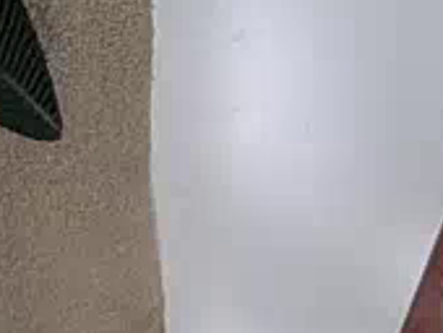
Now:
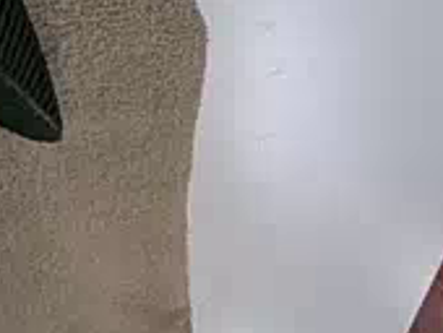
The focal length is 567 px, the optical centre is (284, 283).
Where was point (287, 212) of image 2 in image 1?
[264, 190]
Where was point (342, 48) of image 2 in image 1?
[308, 9]
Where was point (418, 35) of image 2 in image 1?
out of view
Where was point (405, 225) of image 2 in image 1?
[391, 204]
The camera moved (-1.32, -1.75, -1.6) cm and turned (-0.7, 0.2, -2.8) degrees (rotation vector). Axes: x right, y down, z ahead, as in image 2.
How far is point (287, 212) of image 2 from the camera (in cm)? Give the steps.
In image 1: (264, 190)
Lens distortion: small
Without the rotation = (264, 190) rotated by (0.7, -0.2, 2.8) degrees = (267, 182)
Parallax in y = 182 − 212 = -30 px
Pixels from centre = 182 − 283 = -101 px
Depth = (focal length × move down − pixels from centre × move ahead) ÷ parallax = (567 × (-1.75) − (-101) × (-1.6)) ÷ (-30) = (-992.25 − 161.6) ÷ (-30) = -1153.85 ÷ (-30) = 38.5 cm
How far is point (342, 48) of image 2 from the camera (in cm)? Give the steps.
In image 1: (308, 9)
Lens distortion: small
Without the rotation = (308, 9) rotated by (0.7, -0.2, 2.8) degrees = (320, 2)
Parallax in y = 2 − 48 = -46 px
Pixels from centre = 2 − 283 = -281 px
Depth = (focal length × move down − pixels from centre × move ahead) ÷ parallax = (567 × (-1.75) − (-281) × (-1.6)) ÷ (-46) = (-992.25 − 449.6) ÷ (-46) = -1441.85 ÷ (-46) = 31.3 cm
